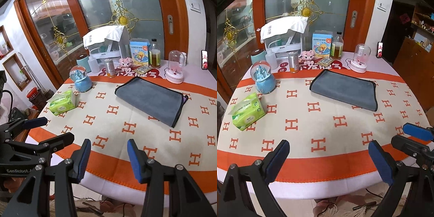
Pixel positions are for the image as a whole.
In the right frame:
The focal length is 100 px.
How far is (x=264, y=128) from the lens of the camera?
0.33 metres

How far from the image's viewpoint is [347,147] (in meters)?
0.31

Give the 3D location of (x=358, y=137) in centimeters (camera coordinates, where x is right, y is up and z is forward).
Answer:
(11.5, -10.1, 33.7)

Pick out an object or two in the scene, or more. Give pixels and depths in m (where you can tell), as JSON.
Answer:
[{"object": "blue snow globe", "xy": [264, 78], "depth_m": 0.377}, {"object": "white appliance", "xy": [285, 38], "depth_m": 0.509}, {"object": "orange-patterned cloth", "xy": [325, 130], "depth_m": 0.345}, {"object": "green tissue pack", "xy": [246, 111], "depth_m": 0.293}, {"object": "grey towel", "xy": [343, 90], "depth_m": 0.449}, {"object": "pink glass dome", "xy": [359, 58]}]

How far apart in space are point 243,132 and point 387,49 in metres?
3.31

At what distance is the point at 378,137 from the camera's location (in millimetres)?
340

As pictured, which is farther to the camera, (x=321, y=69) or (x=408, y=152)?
(x=321, y=69)

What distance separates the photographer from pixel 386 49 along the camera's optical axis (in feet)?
7.31

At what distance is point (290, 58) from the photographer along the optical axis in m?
0.46

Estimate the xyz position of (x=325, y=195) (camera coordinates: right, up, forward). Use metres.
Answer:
(-0.003, -0.252, 0.219)

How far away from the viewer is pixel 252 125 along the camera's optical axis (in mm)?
329

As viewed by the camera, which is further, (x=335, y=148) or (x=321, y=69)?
(x=321, y=69)

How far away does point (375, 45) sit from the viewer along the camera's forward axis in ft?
2.38

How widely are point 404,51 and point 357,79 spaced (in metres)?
2.11

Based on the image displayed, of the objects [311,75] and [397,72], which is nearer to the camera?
[311,75]

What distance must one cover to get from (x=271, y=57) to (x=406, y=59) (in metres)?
2.40

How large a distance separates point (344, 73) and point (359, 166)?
47.7 centimetres

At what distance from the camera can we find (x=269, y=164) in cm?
6.7
